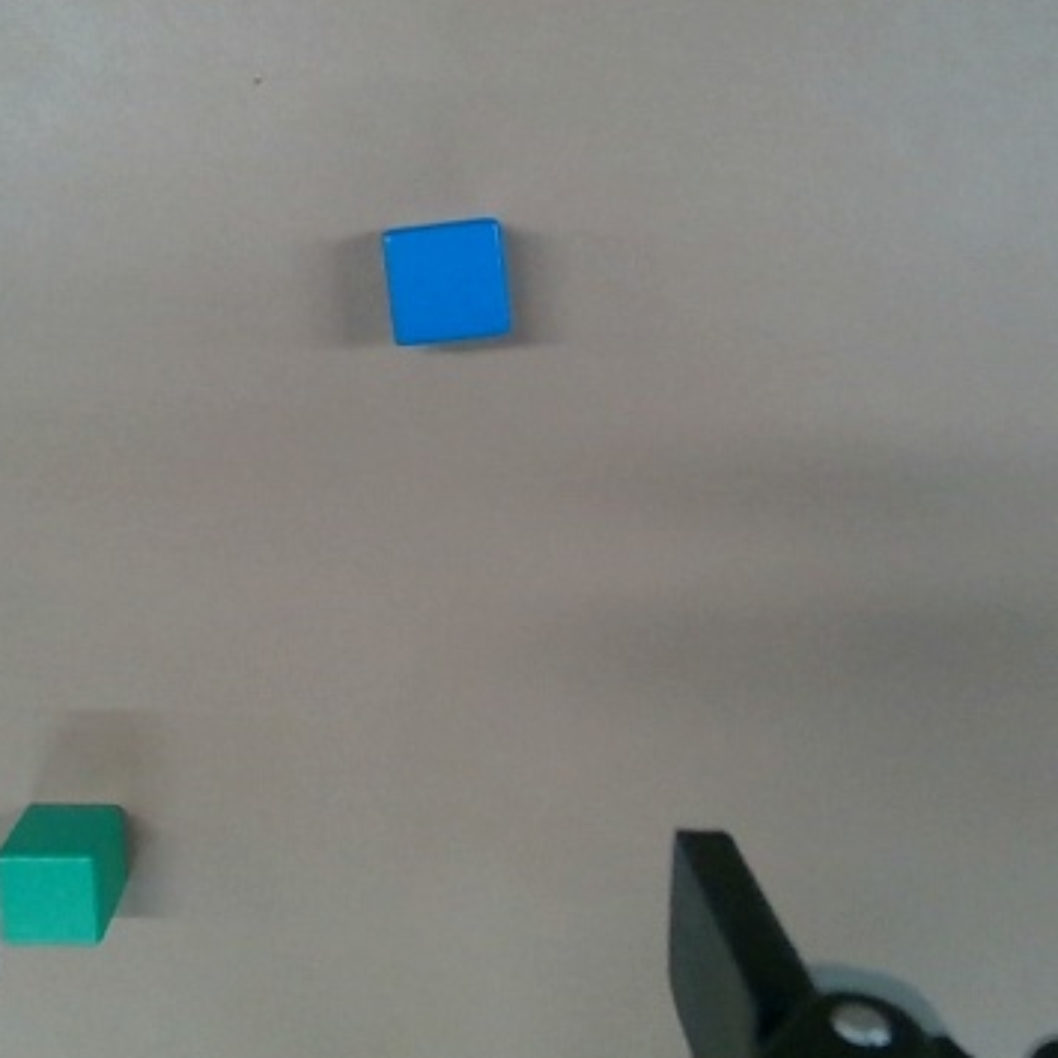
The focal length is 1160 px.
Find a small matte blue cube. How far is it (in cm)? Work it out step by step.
Position in the image: (445, 269)
Edge pixels: (387, 289), (506, 275)
Span in the image = √((506 - 387)² + (289 - 275)²) = 120 px
Physical span ≈ 5.1 cm
Depth = focal length · physical span / span in the image = 1160 · 5.1 / 120 = 49.3 cm
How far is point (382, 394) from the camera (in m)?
0.553
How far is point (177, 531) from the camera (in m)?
0.569
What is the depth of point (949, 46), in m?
0.516
